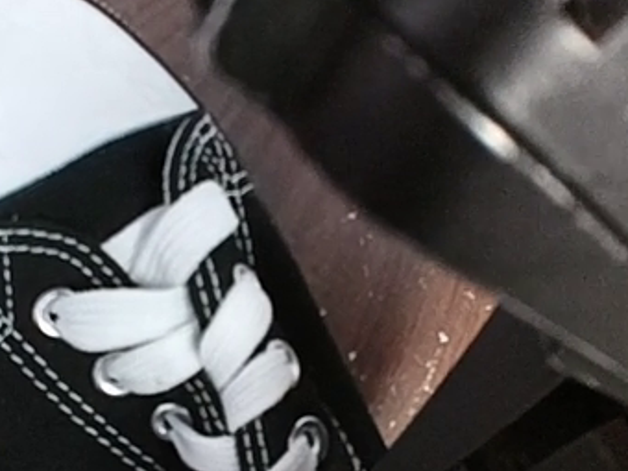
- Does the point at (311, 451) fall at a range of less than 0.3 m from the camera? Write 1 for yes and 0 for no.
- 1
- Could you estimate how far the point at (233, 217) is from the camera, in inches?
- About 4.7 in
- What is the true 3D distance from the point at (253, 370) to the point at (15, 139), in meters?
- About 0.063 m
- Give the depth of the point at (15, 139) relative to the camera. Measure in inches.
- About 4.2 in
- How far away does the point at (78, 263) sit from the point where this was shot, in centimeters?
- About 10.8 cm
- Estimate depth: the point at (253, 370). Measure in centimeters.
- About 11.2 cm
